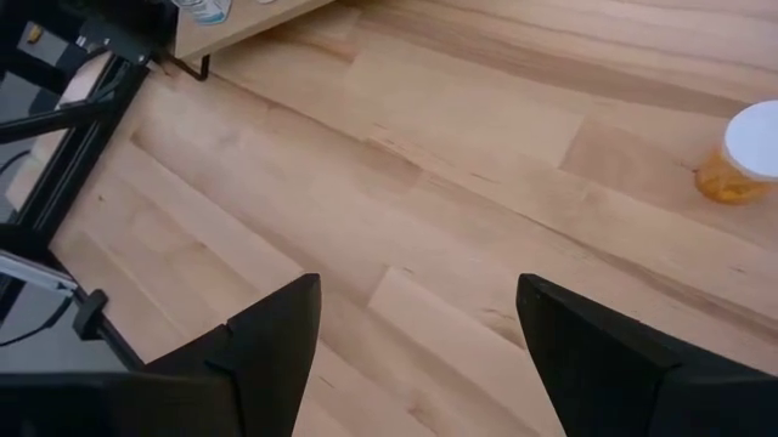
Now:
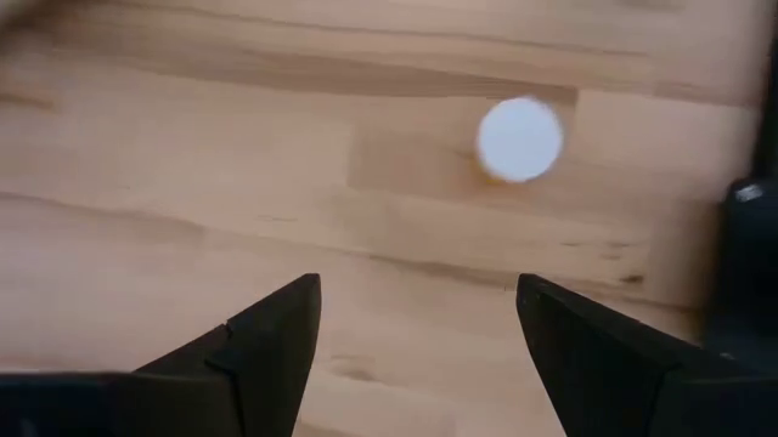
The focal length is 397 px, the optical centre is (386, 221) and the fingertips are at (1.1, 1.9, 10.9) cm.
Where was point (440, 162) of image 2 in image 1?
[659, 168]
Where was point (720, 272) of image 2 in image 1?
out of view
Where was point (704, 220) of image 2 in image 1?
out of view
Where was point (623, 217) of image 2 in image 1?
out of view
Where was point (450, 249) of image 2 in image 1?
[643, 249]
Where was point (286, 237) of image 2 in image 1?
[487, 195]
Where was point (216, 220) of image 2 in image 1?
[435, 167]
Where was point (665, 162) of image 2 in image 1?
out of view
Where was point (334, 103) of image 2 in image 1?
[569, 97]
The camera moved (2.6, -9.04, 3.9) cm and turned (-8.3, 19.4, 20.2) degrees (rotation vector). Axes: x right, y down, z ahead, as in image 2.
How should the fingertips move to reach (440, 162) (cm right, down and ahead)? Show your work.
Same point in image 1: (659, 168)
Lens distortion: small
Corrected for the turn = (659, 168) rotated by (8.3, -19.4, -20.2) degrees = (463, 59)
Disparity in y = 59 - 162 = -103 px
Pixels from centre = 59 - 221 = -162 px
Depth = (focal length · move down - pixels from centre · move ahead) / disparity = (397 · (-9.04) - (-162) · 3.9) / (-103) = (-3588.88 - (-631.8)) / (-103) = -2957.08 / (-103) = 28.7 cm
Right of the camera = (x - centre x) · depth / focal length = (440 - 386) · 28.7 / 397 = 3.9 cm
Down from the camera = (y - centre y) · depth / focal length = (162 - 221) · 28.7 / 397 = -4.3 cm
From the fingertips = (right, down, depth) - fingertips = (3.9, -4.3, 28.7) - (1.1, 1.9, 10.9) = (2.8, -6.2, 17.8) cm
Between the fingers? no
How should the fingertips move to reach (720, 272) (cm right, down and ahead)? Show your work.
Same point in image 1: out of view, so can't triangulate
Estimated depth ≈ 24.9 cm
Right of the camera ≈ 21.2 cm
Down from the camera ≈ 3.3 cm
From the fingertips = (right, down, depth) - fingertips = (21.2, 3.3, 24.9) - (1.1, 1.9, 10.9) = (20.1, 1.4, 14.0) cm
Between the fingers? no
